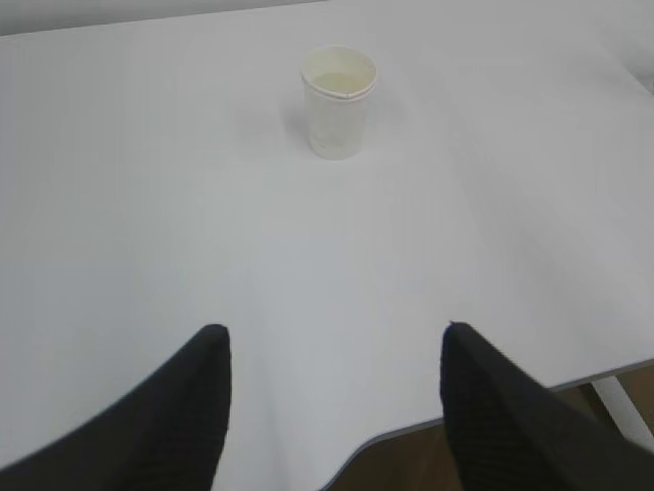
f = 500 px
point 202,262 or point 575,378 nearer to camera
point 575,378
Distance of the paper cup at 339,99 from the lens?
437 mm
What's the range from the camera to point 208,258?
415 mm
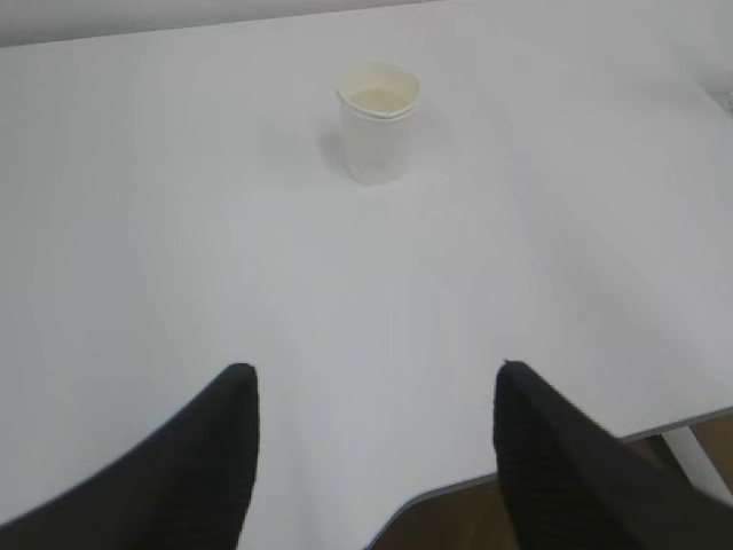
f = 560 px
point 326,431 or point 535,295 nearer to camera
point 326,431
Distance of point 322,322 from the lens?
404 mm
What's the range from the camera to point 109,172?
497 mm
